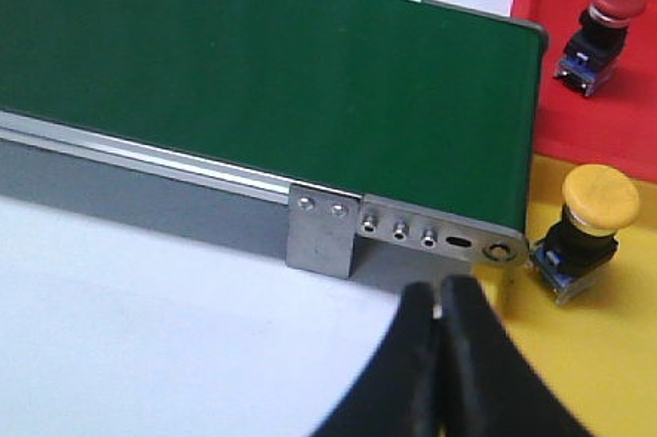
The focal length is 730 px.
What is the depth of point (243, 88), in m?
0.365
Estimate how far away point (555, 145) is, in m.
0.429
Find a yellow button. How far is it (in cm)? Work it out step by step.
Location: (601, 199)
Edge pixels: (584, 165), (616, 229)
Span in the image = √((616 − 584)² + (229 − 165)²) = 72 px
Physical span ≈ 3.5 cm
Depth = focal length × physical span / span in the image = 730 × 3.5 / 72 = 35.5 cm
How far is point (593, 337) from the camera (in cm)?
38.4
